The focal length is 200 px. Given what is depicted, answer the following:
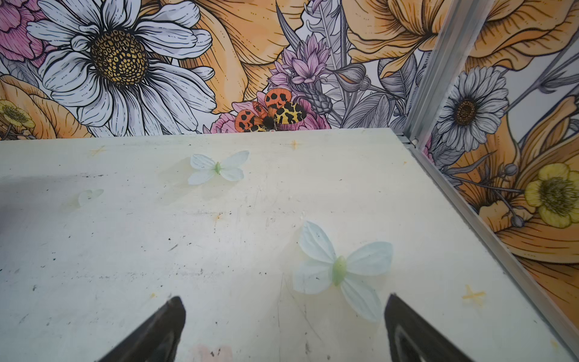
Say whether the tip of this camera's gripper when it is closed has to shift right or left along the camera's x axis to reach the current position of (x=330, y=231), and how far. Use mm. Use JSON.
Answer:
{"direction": "right", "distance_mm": 56}

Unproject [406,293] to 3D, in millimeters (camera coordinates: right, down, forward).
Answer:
(114, 91, 189)

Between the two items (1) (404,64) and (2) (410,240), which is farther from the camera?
(1) (404,64)

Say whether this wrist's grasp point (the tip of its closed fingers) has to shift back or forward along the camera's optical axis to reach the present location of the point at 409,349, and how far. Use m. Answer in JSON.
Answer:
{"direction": "back", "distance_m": 0.020}

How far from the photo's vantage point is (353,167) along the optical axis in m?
0.322

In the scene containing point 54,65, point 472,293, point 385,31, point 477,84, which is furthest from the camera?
point 54,65

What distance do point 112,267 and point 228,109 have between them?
0.312 m

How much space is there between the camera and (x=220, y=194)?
11.49 inches

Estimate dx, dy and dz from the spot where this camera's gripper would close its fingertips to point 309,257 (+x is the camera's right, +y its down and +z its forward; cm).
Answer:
(2.8, 1.8, 12.4)

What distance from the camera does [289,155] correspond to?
1.150 ft

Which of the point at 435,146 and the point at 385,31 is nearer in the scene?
the point at 385,31

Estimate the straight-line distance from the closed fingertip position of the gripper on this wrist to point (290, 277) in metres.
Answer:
0.115

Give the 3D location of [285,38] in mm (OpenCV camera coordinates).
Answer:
(2, -237, 340)

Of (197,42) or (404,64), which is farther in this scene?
(404,64)

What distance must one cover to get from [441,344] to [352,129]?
1.271ft

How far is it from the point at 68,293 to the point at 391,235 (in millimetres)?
345

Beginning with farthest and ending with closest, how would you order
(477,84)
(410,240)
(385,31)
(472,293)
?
1. (385,31)
2. (477,84)
3. (410,240)
4. (472,293)

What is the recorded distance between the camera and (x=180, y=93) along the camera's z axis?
395 millimetres

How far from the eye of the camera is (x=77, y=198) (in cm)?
29.9

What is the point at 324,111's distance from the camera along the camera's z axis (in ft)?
1.382

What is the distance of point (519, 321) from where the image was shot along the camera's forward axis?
0.562 ft

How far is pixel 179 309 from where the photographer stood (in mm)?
88

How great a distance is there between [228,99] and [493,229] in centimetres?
48.2

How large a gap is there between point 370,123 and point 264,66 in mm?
246

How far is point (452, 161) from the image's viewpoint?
0.352m

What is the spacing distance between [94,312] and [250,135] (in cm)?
31.6

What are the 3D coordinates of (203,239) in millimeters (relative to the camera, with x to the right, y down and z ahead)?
(-96, 55, 239)
